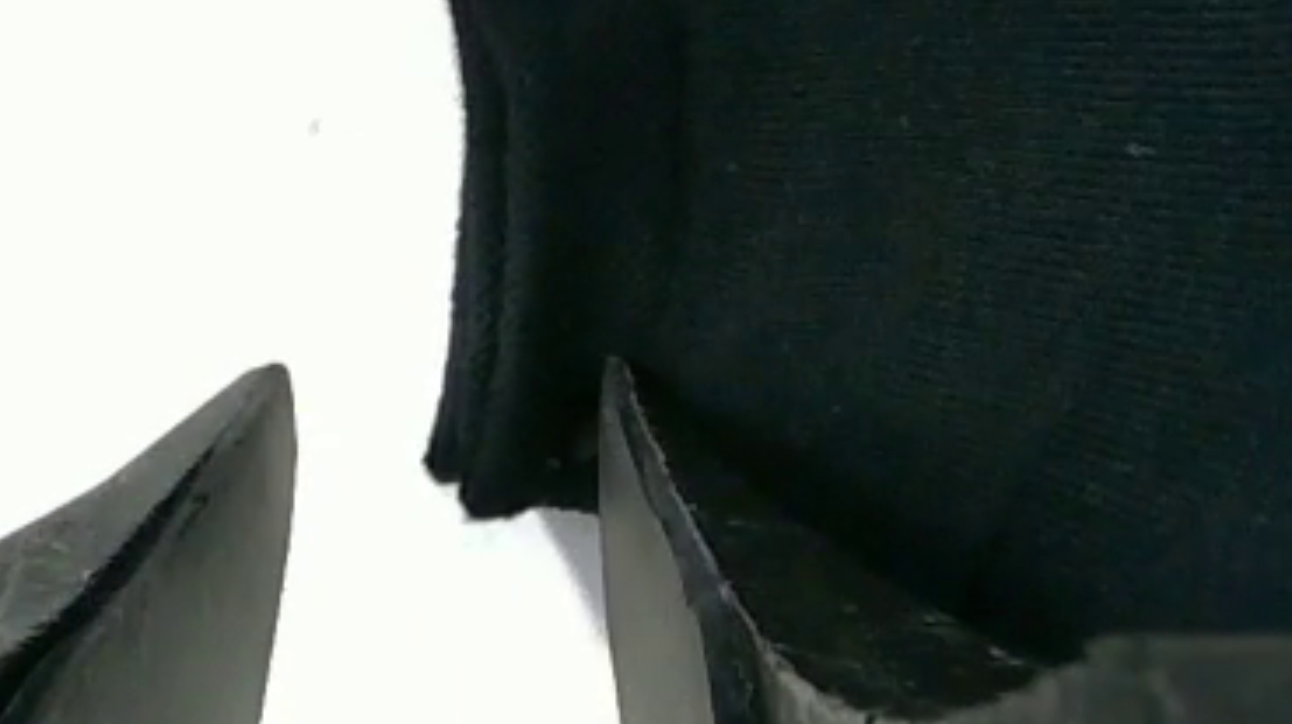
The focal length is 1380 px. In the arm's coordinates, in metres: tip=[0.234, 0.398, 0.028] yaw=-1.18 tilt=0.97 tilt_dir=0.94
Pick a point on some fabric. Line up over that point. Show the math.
Fabric: pixel (1059, 124)
Going straight down, the gripper lands at: (472, 399)
Error right in the image ≈ 0.061 m
Error up in the image ≈ 0.030 m
Image right, in the arm's axes = (cos(yaw), sin(yaw)) = (cos(-1.18), sin(-1.18)) = (0.381, -0.925)
Image up, in the arm's axes = (-sin(yaw), cos(yaw)) = (0.925, 0.381)
Move = error right × image right + error up × image up = 0.061 × (0.381, -0.925) + 0.030 × (0.925, 0.381) = (0.051, -0.045) m
New position = tip + move = (0.234, 0.398) + (0.051, -0.045) = (0.285, 0.353) m
Distance to move = √(0.051² + (-0.045)²) = 0.068 m
Lined up to begin with (within 0.02 m)? 0.068 ≥ 0.02, so no
